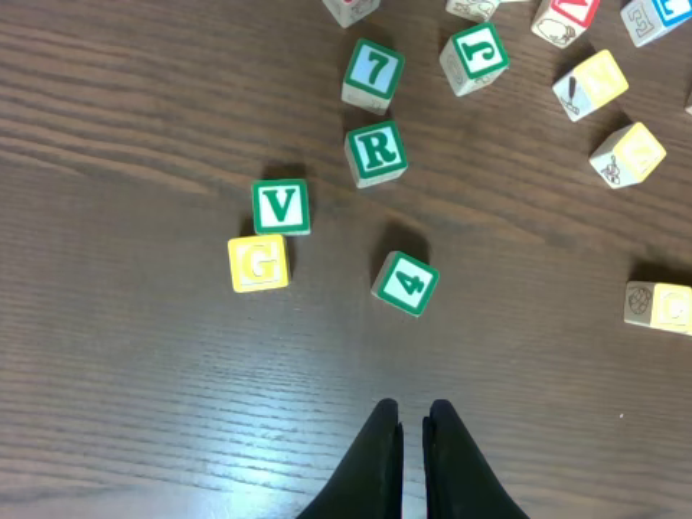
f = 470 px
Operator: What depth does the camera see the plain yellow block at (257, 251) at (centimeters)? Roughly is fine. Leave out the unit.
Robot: 26
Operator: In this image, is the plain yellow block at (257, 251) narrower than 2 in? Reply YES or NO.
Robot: YES
